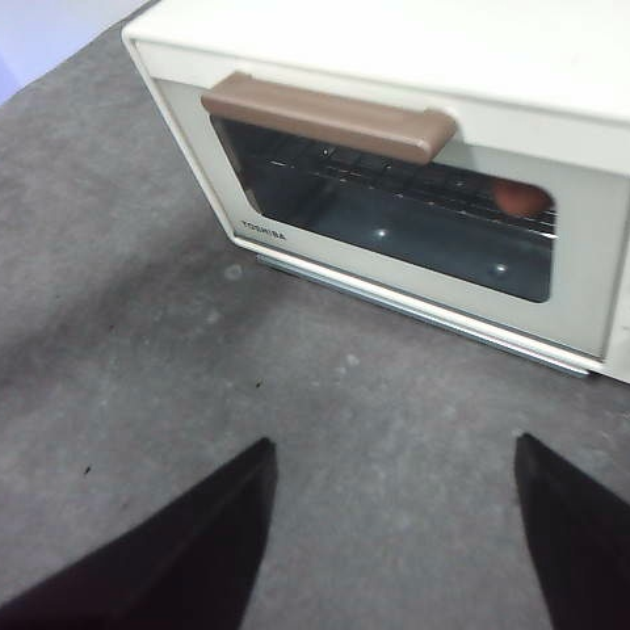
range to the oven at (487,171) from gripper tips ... 188 mm
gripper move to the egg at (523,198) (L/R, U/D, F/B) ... Right: 71 mm / up: 13 mm / forward: 221 mm
